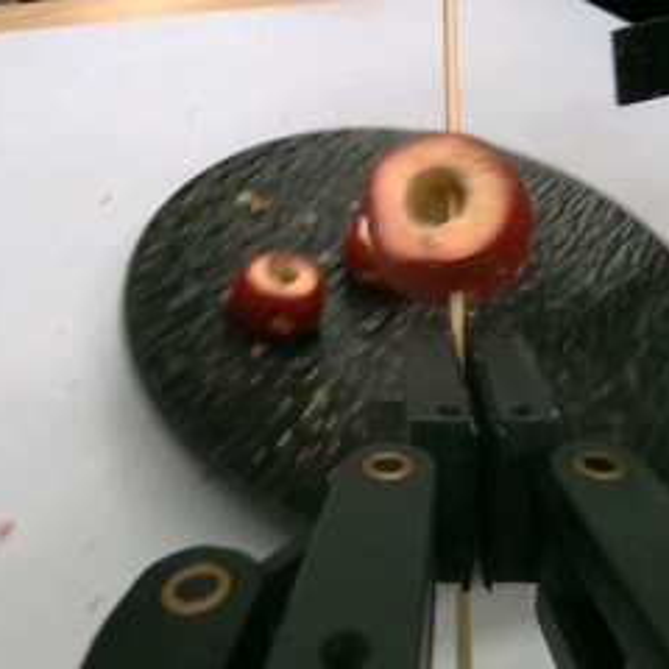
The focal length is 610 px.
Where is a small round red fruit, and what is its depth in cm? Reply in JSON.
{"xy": [274, 296], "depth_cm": 18.7}
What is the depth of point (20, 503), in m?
0.16
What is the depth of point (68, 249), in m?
0.23
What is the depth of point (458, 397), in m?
0.08
